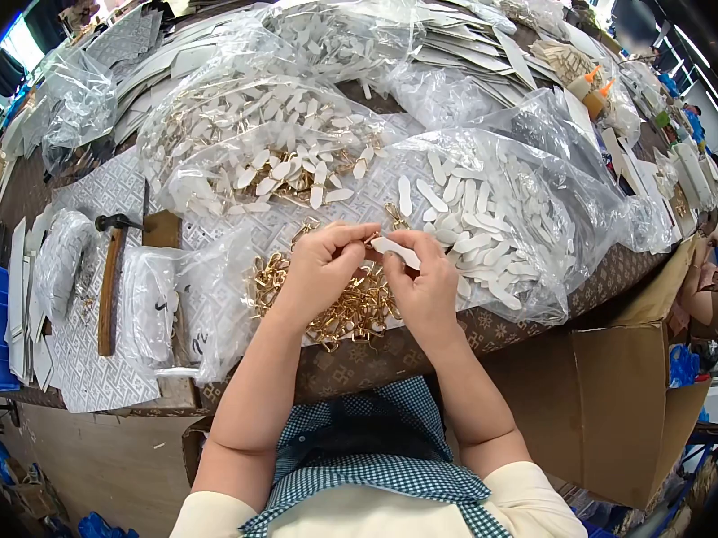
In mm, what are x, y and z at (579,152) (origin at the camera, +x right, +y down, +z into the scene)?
(476, -252, 408)

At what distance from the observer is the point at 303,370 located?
32.9 centimetres

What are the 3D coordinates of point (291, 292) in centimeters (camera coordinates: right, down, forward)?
(-6.6, 2.3, 26.3)

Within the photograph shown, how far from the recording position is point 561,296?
0.28m

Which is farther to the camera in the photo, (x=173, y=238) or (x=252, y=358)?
(x=173, y=238)

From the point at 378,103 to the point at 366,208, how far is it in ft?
0.76

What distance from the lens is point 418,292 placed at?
0.911ft

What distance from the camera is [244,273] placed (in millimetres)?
349

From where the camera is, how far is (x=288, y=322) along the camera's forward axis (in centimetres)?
26.0

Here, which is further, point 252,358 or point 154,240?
point 154,240

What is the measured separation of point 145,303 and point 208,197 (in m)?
0.18

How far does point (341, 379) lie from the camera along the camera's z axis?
329 mm

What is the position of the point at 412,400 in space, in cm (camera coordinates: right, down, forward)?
(10.1, 24.7, 46.9)

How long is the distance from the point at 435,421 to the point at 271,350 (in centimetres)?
35.9

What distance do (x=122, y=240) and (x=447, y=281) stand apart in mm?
500

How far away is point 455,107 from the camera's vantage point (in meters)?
0.40

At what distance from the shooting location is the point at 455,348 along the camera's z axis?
277 millimetres

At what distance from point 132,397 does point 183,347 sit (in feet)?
0.45

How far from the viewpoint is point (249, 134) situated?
35.0cm

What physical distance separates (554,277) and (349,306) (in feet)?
0.91
